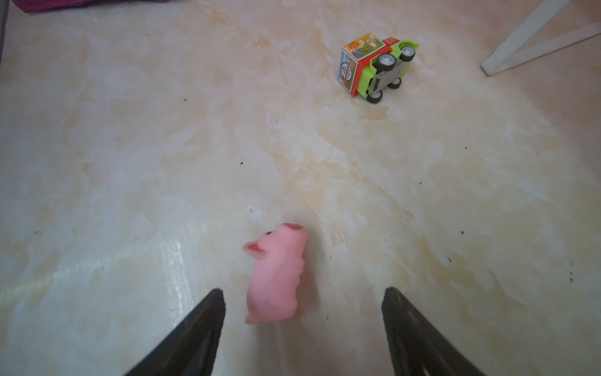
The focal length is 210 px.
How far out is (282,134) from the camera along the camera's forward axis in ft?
0.517

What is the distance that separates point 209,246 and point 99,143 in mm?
108

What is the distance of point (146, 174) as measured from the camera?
14.4cm

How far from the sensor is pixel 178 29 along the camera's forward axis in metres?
0.185

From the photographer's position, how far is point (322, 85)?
173 millimetres

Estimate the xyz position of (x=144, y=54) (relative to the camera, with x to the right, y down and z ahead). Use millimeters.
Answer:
(-132, -98, 175)

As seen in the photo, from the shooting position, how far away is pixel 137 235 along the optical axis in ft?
0.431

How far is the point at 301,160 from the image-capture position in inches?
5.98

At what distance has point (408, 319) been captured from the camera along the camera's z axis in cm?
7.9

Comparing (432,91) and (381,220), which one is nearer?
(381,220)

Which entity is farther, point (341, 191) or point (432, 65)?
point (432, 65)

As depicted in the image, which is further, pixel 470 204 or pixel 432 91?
pixel 432 91

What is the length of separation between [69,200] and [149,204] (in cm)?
5.1

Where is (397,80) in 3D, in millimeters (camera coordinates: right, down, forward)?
(78, -77, 172)

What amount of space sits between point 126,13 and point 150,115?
0.353 ft

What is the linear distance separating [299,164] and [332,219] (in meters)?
0.043

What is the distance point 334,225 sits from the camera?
0.139 m
